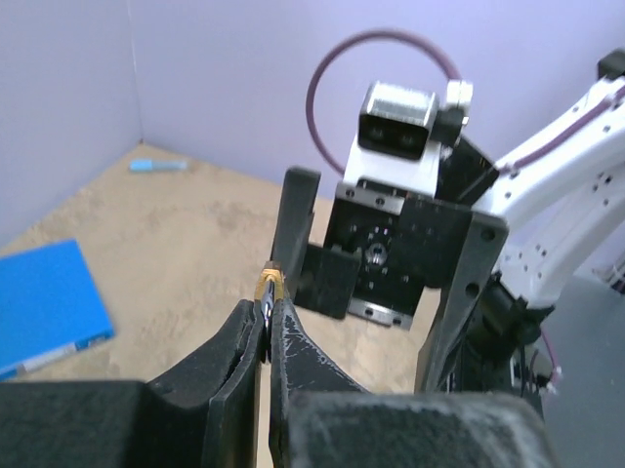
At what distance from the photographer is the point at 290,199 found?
263 millimetres

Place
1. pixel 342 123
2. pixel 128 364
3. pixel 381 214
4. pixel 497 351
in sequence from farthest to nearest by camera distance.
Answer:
1. pixel 342 123
2. pixel 497 351
3. pixel 128 364
4. pixel 381 214

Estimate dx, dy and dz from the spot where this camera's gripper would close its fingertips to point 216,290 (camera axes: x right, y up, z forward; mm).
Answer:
(-138, -63, 514)

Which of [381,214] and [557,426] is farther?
[557,426]

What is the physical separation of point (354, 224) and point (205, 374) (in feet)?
0.700

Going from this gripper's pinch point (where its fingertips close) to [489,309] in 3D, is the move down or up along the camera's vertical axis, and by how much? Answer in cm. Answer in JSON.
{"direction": "down", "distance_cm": 7.4}

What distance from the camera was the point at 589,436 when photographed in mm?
572

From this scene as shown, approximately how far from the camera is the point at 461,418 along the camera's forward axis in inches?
1.30

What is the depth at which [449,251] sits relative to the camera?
26.3 centimetres

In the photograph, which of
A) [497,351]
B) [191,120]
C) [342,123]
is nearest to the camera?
[497,351]

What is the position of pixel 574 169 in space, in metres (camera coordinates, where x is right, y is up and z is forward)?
(0.218, 0.054, 0.360)

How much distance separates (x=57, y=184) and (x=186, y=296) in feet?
1.124

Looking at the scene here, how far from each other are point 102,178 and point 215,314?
419 mm

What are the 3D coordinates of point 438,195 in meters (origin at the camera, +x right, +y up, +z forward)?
(0.099, 0.030, 0.335)

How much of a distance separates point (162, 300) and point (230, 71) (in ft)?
1.517

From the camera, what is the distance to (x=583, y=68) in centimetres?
65.1

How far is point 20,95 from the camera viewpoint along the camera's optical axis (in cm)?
61.8

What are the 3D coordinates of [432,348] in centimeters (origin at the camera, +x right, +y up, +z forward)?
(6.4, -6.2, 22.8)

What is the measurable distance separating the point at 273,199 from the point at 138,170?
29.3 cm

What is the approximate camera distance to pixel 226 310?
636 millimetres

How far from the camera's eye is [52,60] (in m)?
0.657

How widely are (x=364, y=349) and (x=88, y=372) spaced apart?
0.381 meters

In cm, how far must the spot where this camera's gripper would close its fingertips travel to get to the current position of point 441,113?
16.3

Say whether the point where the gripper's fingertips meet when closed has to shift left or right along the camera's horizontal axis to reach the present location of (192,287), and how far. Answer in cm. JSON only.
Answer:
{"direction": "left", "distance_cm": 17.5}

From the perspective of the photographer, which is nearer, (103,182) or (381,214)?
(381,214)

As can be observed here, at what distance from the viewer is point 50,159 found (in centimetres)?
70.9

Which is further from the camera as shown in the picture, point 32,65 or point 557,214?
point 32,65
